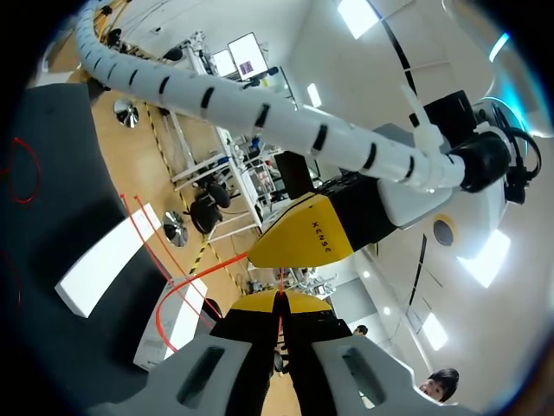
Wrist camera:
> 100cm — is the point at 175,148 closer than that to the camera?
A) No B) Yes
A
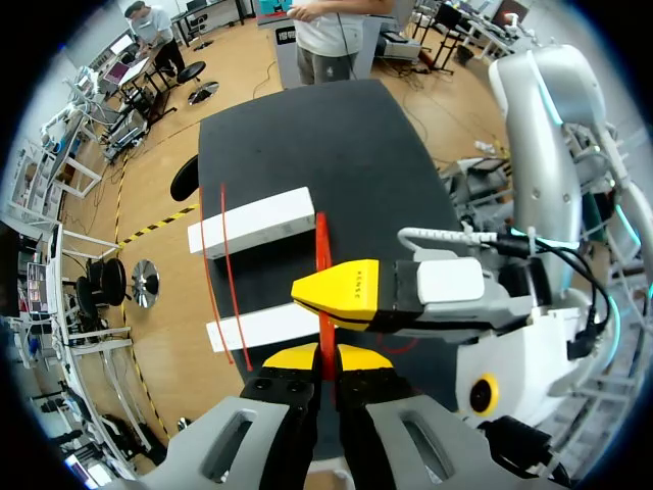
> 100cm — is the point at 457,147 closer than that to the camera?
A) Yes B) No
B
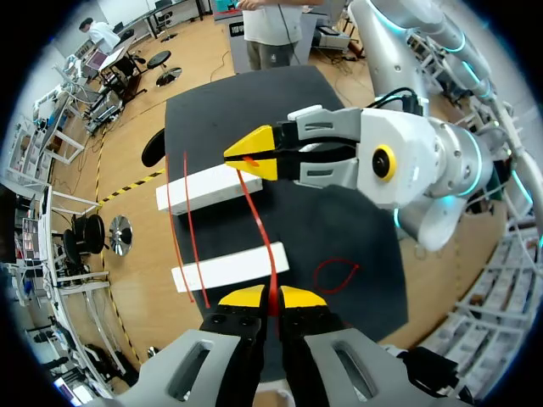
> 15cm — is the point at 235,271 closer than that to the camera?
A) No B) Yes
A
